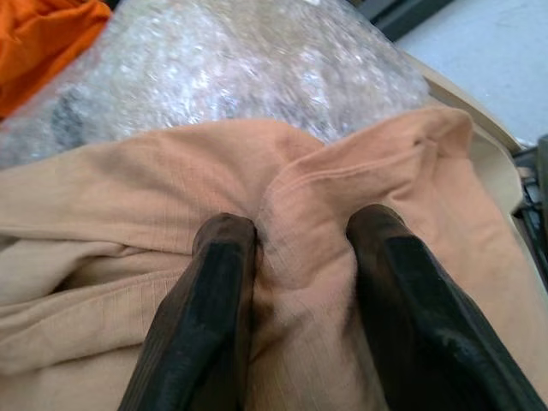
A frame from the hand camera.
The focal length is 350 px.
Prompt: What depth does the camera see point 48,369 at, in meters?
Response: 0.089 meters

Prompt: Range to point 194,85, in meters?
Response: 0.128 meters

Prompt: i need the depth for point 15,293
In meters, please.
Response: 0.095 meters

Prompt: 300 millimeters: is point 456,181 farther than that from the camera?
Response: No

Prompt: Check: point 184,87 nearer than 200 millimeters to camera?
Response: Yes

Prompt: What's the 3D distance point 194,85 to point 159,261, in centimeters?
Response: 6.6 centimeters

